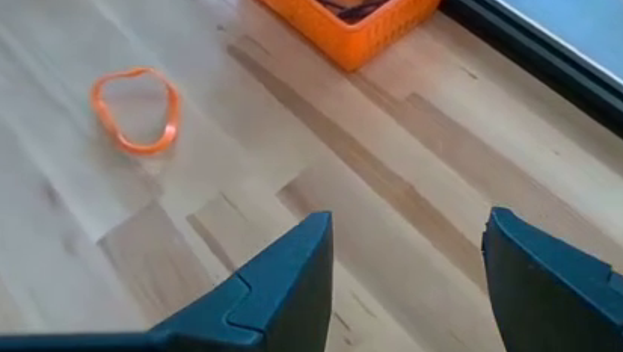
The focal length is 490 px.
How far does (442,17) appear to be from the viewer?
1.141ft

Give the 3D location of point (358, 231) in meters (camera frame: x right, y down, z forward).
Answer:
(0.027, 0.031, 0.276)

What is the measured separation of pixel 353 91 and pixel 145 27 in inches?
6.22

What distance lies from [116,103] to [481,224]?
239 mm

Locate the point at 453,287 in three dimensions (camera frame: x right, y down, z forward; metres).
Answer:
(0.076, 0.059, 0.257)

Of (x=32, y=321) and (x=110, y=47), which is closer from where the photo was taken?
(x=32, y=321)

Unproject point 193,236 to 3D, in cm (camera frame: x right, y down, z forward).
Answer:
(-6.4, 3.3, 28.1)

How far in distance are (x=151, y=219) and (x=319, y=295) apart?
0.220 m

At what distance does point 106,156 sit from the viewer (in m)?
0.309

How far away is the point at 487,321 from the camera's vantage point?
0.247 m

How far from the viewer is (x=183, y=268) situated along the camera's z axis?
0.894ft

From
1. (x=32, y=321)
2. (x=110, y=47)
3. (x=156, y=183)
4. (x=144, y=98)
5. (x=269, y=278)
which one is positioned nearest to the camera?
(x=269, y=278)

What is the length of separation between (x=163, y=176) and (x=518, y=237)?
0.247 metres

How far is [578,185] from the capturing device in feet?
0.913

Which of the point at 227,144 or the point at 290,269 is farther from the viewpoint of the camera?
the point at 227,144

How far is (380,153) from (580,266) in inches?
8.92

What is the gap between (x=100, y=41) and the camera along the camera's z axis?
0.353 metres

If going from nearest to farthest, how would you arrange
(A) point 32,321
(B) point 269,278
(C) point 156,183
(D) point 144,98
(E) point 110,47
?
(B) point 269,278 → (A) point 32,321 → (C) point 156,183 → (D) point 144,98 → (E) point 110,47

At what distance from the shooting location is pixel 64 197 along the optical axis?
29.7cm

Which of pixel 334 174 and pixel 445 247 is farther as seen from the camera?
pixel 334 174

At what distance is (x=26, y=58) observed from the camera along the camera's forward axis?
1.144 feet

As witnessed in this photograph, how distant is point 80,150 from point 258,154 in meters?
0.107

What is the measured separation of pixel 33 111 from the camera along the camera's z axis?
32.8 cm
